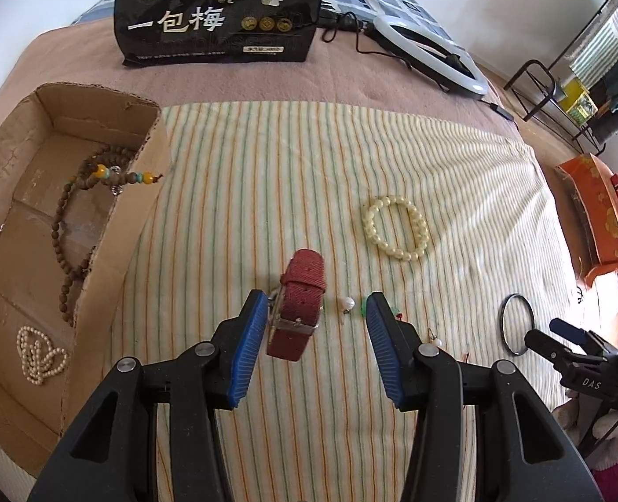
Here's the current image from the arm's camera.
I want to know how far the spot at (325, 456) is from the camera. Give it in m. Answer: 0.15m from the camera.
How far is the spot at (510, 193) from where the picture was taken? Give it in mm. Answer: Around 292mm.
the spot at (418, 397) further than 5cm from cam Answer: Yes
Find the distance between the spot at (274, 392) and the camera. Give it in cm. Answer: Looks like 16cm.
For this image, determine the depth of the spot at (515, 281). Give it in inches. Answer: It's roughly 10in from the lens.
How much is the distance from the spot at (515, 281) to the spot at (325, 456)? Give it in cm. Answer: That's roughly 27cm.
